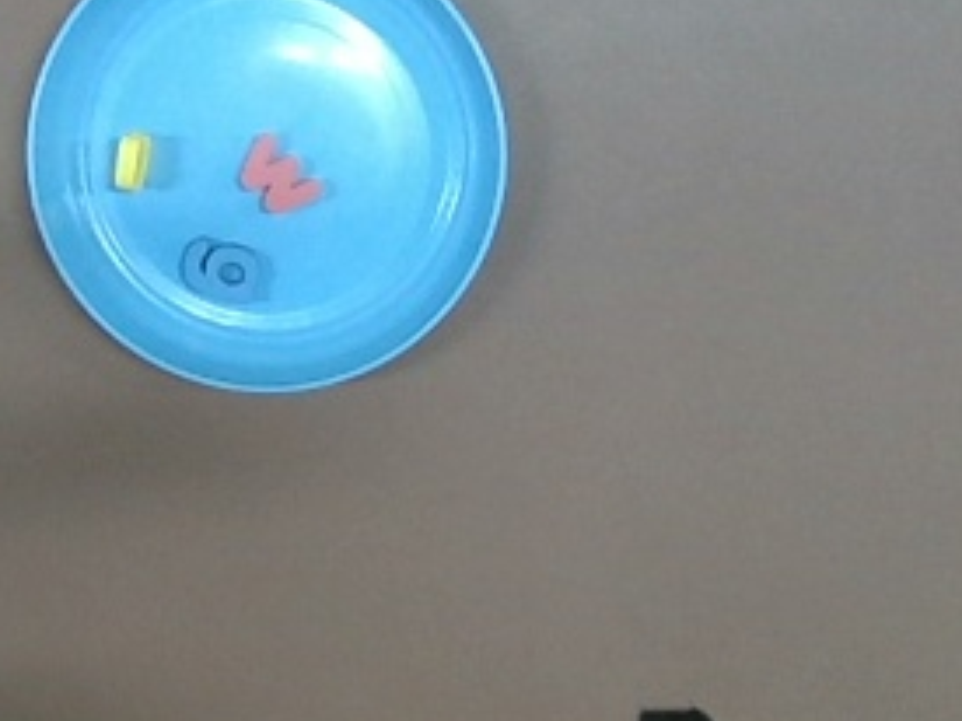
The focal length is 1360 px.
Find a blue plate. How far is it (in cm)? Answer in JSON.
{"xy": [267, 113], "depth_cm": 57.2}
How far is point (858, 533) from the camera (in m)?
0.599
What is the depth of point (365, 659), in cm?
61.4
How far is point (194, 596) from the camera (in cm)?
61.2
